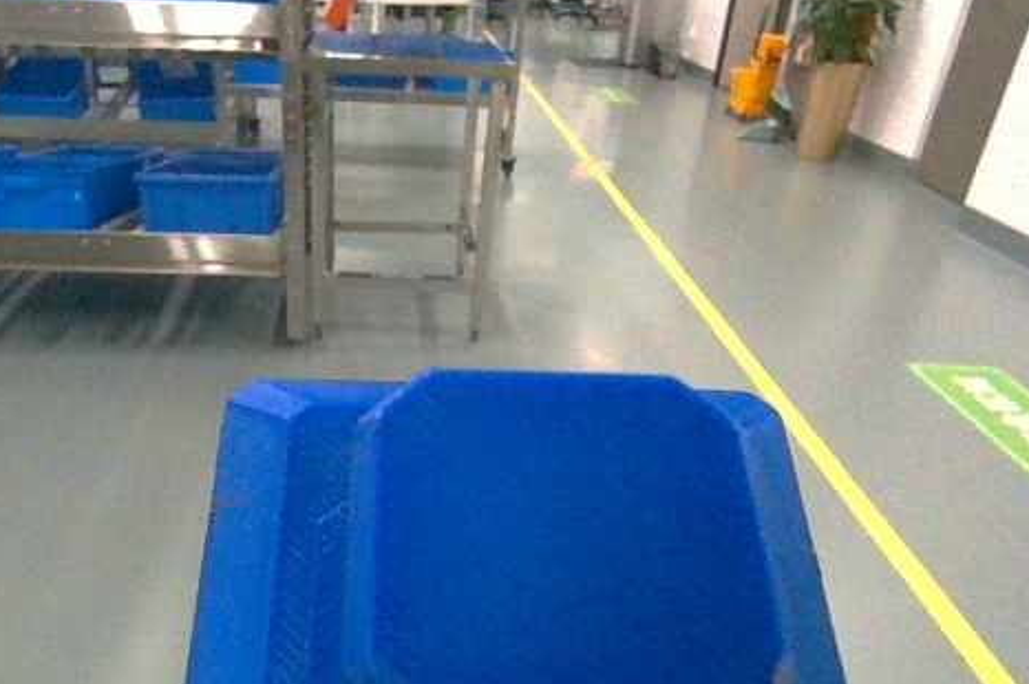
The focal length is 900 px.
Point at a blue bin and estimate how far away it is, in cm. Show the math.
Position in the image: (246, 204)
Opposite edges: (140, 190), (281, 190)
Span in the image = 281 - 140 = 141 px
Actual span ≈ 35.6 cm
Distance = focal length * actual span / span in the image = 900 * 35.6 / 141 = 227.2 cm
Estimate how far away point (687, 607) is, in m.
0.062
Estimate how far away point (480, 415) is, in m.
0.066
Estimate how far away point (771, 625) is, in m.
0.062
